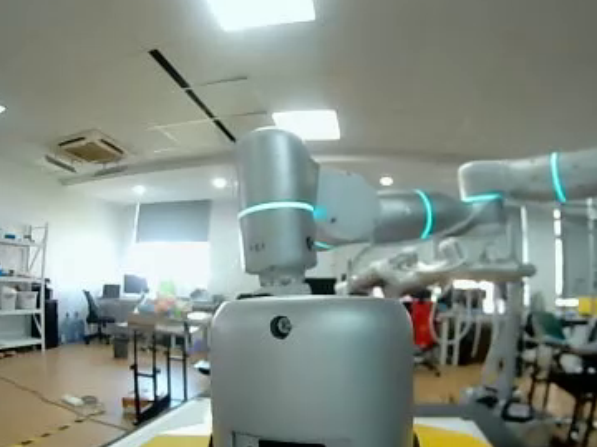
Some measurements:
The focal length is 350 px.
Out of the spot at pixel column 65, row 383 and the spot at pixel column 173, row 250, closest to the camera is the spot at pixel column 65, row 383.
Out of the spot at pixel column 591, row 312 and the spot at pixel column 355, row 85, closest to the camera is the spot at pixel column 355, row 85.
Out of the spot at pixel column 485, row 194 and the spot at pixel column 27, row 360, closest to the camera is the spot at pixel column 485, row 194.
Taking depth into account, the spot at pixel column 355, row 85 and the spot at pixel column 485, row 194 are two hundred thirty-one centimetres apart.
The distance from the camera to the spot at pixel column 110, row 293 is five hundred thirty-seven centimetres.
In the real scene, the spot at pixel column 65, row 383 and the spot at pixel column 27, row 360 are separated by one hundred nine centimetres, point to point.
